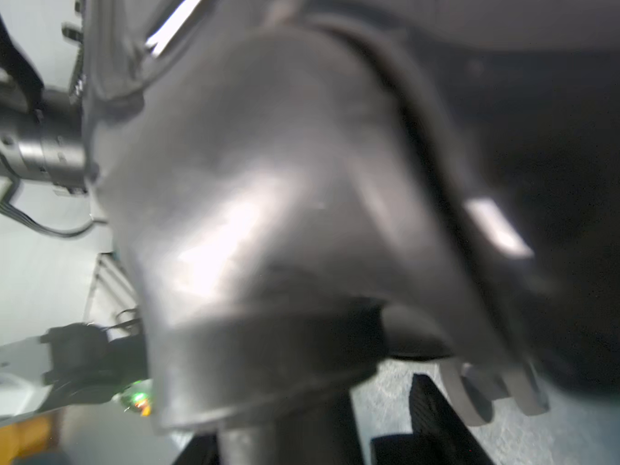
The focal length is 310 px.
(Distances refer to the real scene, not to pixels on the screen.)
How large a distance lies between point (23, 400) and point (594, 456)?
0.510m

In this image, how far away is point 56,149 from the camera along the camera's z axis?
178 mm

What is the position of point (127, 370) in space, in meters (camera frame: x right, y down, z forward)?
(-0.248, 0.175, 0.429)

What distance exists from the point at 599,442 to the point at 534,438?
0.035 metres

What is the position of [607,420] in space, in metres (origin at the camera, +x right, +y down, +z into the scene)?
(0.189, 0.111, 0.192)

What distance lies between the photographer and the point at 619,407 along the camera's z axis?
189mm

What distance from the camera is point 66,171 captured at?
0.614ft

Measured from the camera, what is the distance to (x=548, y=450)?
20.7 cm

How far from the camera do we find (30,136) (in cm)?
17.2

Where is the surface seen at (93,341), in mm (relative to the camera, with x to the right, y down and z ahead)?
(-280, 132, 408)

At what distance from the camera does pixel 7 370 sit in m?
0.325

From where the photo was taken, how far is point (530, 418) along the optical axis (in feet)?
0.704

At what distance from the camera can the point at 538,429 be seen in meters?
0.211

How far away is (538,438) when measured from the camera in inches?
8.31
